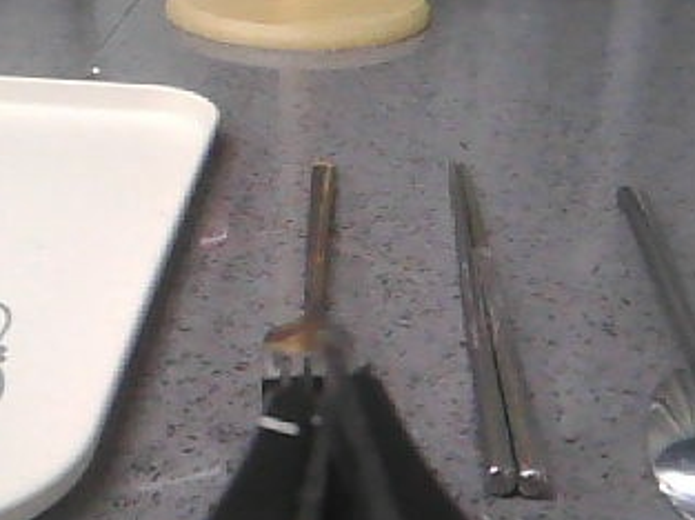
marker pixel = not visible
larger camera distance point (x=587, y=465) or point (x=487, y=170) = point (x=487, y=170)
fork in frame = yes
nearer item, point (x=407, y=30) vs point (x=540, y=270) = point (x=540, y=270)
